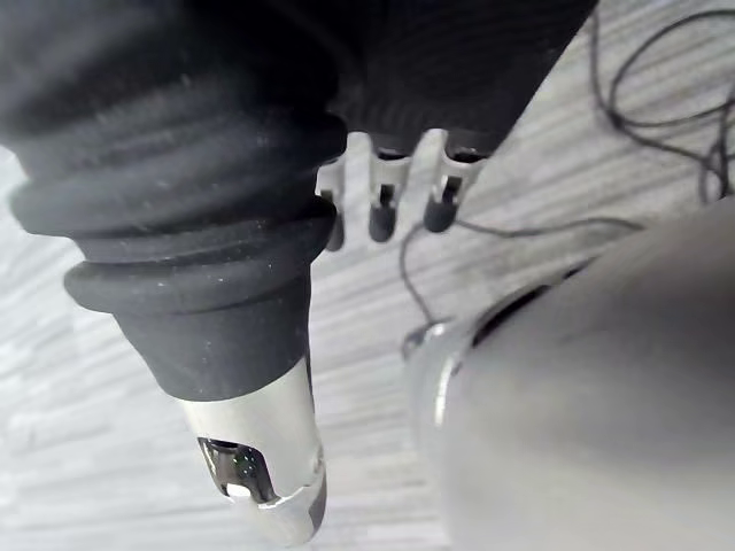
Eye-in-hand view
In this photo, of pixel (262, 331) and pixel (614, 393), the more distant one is pixel (614, 393).
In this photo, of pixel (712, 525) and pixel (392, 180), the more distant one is pixel (392, 180).
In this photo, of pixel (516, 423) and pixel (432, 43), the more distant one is pixel (516, 423).
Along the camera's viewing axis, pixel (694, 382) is 98 millimetres out.
